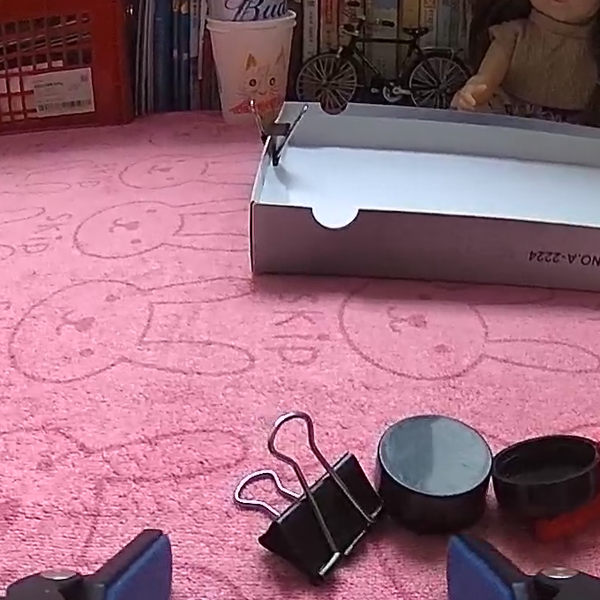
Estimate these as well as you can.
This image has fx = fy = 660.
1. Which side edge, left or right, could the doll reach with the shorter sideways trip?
right
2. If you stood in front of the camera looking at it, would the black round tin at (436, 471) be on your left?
yes
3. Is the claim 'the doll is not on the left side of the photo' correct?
yes
